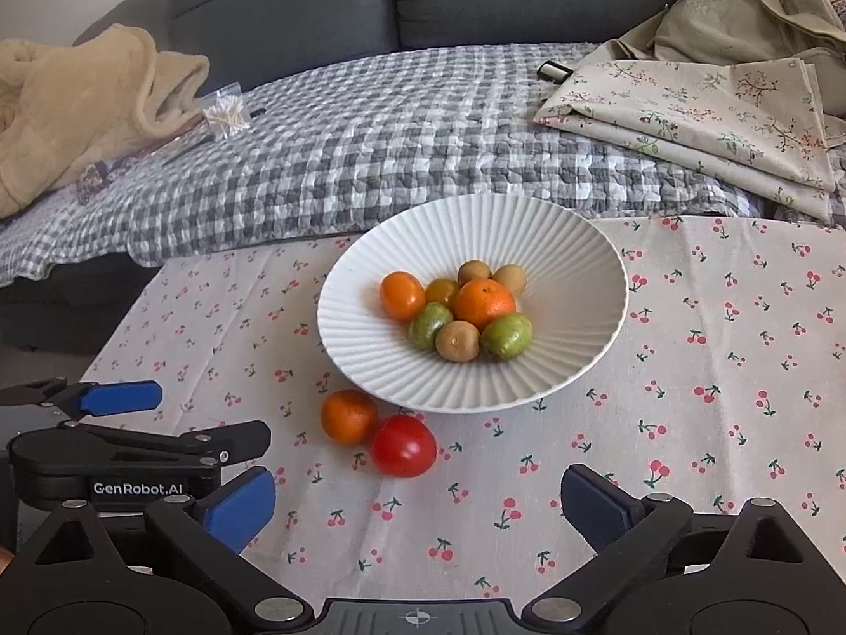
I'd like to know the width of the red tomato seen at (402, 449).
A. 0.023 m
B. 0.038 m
B. 0.038 m
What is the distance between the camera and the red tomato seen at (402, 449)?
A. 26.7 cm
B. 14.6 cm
A. 26.7 cm
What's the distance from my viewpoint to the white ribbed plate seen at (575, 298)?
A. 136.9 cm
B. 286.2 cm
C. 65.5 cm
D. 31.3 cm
D. 31.3 cm
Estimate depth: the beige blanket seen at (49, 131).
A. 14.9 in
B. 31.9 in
B. 31.9 in
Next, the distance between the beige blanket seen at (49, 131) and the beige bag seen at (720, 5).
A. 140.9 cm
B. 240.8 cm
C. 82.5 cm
A. 140.9 cm
